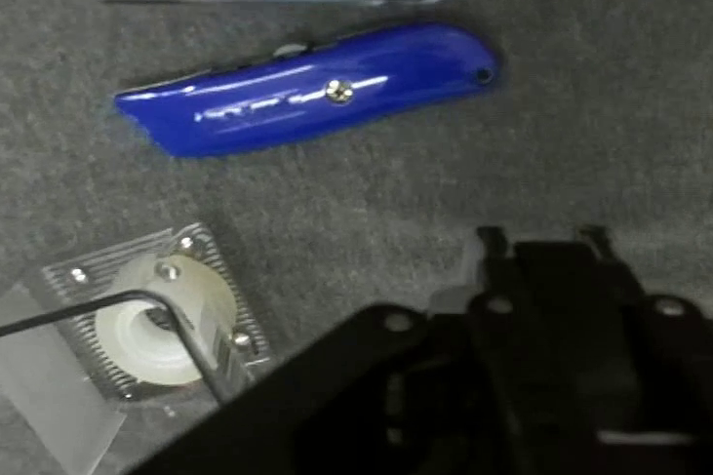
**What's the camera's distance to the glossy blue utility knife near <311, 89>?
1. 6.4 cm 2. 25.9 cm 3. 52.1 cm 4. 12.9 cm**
2

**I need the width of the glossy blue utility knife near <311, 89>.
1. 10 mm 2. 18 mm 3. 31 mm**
3

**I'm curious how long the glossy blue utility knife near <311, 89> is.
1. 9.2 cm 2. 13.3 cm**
2

